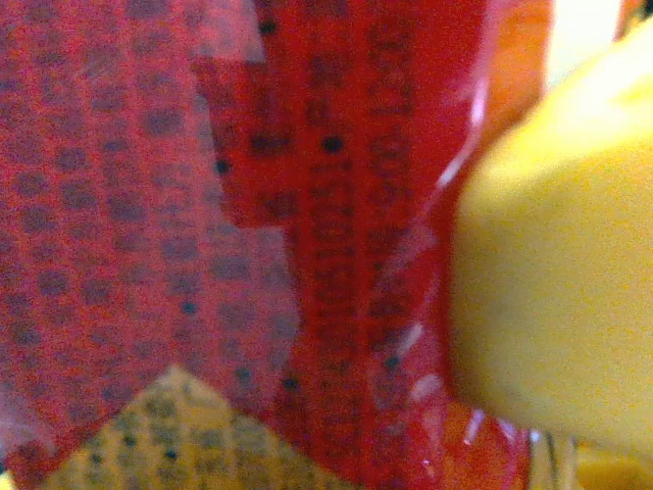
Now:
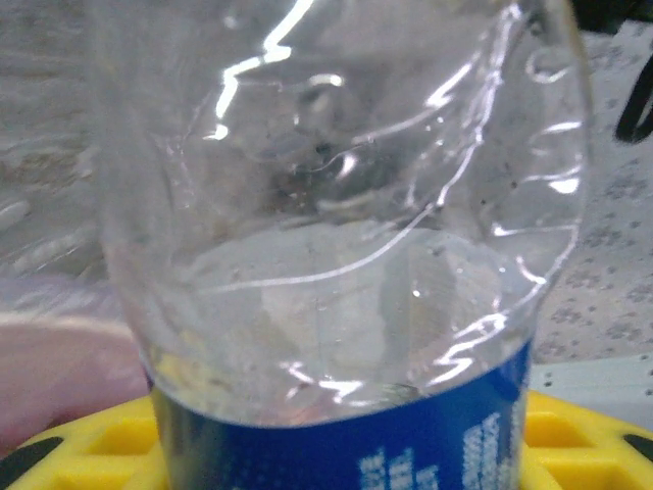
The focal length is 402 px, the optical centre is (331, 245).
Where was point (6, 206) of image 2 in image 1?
out of view
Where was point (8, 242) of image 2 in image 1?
out of view
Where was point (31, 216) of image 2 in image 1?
out of view
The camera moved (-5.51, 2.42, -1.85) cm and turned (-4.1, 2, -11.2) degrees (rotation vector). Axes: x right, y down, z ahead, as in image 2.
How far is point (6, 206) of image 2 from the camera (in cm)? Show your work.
Match in image 1: out of view, so can't triangulate
Depth: about 39.3 cm
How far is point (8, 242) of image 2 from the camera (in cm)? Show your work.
Match in image 1: out of view, so can't triangulate
Depth: about 38.1 cm
